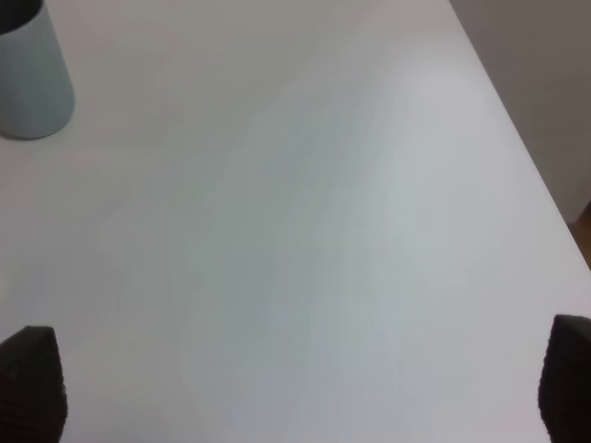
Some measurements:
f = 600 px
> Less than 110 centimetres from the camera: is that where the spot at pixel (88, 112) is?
Yes.
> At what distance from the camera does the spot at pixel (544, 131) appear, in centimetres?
101.9
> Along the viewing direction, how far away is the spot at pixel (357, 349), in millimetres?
373
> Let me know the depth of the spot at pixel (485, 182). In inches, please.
18.6
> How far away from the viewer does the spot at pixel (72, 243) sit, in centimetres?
41.1
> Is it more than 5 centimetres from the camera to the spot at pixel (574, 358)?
Yes.
